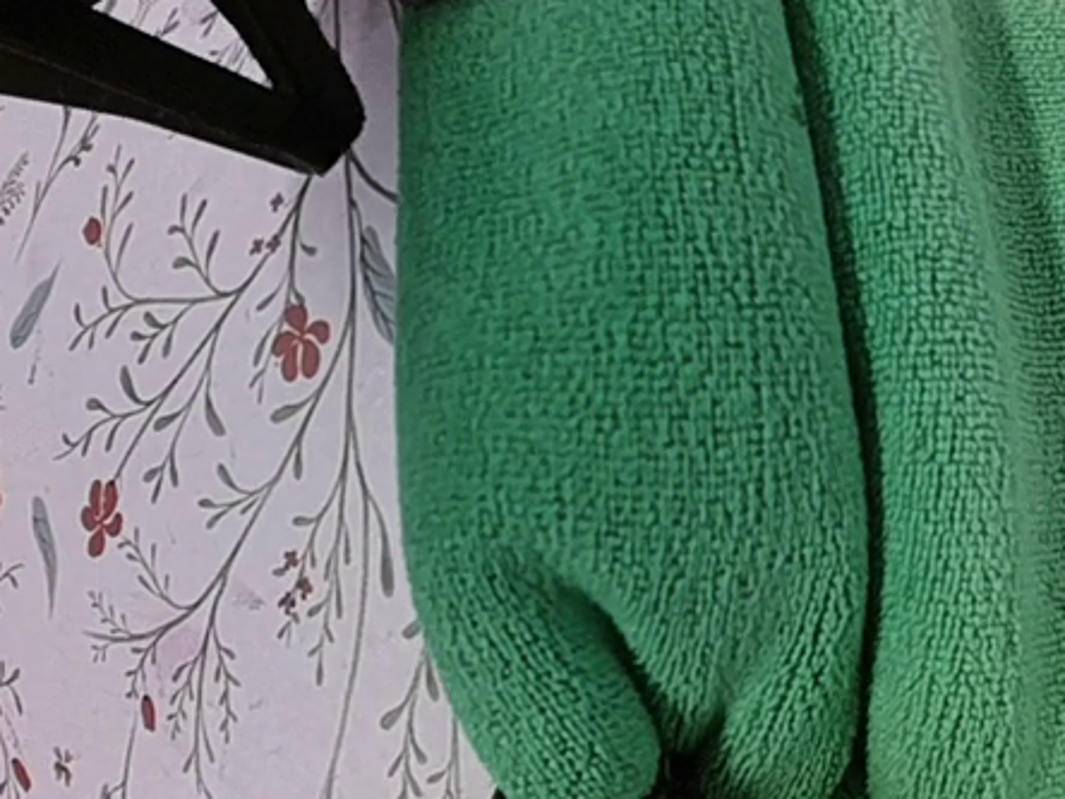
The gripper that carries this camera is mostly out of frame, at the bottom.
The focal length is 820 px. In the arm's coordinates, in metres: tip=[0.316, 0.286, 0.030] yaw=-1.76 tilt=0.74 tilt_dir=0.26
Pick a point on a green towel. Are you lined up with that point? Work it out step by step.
Green towel: at (876, 279)
Spot straight below the gripper: (658, 736)
Gap right in the picture ≈ 0.037 m
Gap up in the picture ≈ 0.058 m
Picture right, in the arm's axes = (cos(yaw), sin(yaw)) = (cos(-1.76), sin(-1.76)) = (-0.188, -0.982)
Picture up, in the arm's axes = (-sin(yaw), cos(yaw)) = (0.982, -0.188)
Move = gap right × picture right + gap up × picture up = 0.037 × (-0.188, -0.982) + 0.058 × (0.982, -0.188) = (0.050, -0.047) m
Goal = tip + move = (0.316, 0.286) + (0.050, -0.047) = (0.366, 0.239) m
Length of the move = √(0.050² + (-0.047)²) = 0.069 m
Lined up (within 0.02 m)? 0.069 ≥ 0.02, so no
